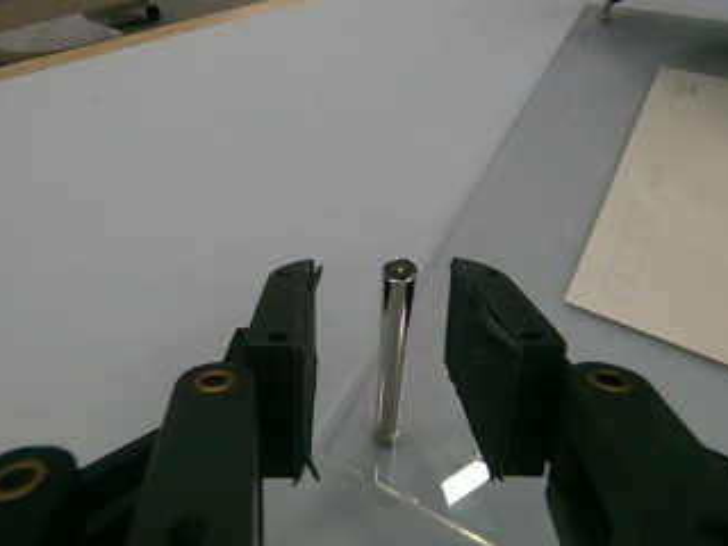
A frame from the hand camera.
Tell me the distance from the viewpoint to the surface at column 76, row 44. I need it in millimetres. 1424 millimetres
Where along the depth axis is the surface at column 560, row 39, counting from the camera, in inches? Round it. 12 inches
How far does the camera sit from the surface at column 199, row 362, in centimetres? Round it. 15 centimetres
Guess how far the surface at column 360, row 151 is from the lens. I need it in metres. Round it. 0.23 metres
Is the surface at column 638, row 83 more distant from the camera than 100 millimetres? Yep
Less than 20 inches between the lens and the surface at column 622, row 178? Yep
